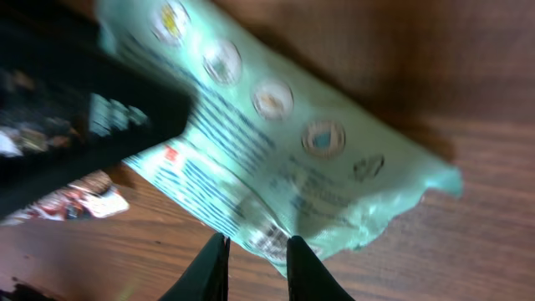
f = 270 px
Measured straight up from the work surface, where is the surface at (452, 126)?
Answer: 0 mm
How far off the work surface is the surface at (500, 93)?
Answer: 0 mm
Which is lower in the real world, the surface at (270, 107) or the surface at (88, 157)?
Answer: the surface at (270, 107)
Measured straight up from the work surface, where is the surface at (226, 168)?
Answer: 18 mm
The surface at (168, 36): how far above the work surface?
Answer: 16 mm
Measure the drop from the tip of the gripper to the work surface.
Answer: 33 mm
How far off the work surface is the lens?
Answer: 96 mm
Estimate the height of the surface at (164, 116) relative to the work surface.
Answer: 32 mm
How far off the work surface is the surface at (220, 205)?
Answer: 20 mm
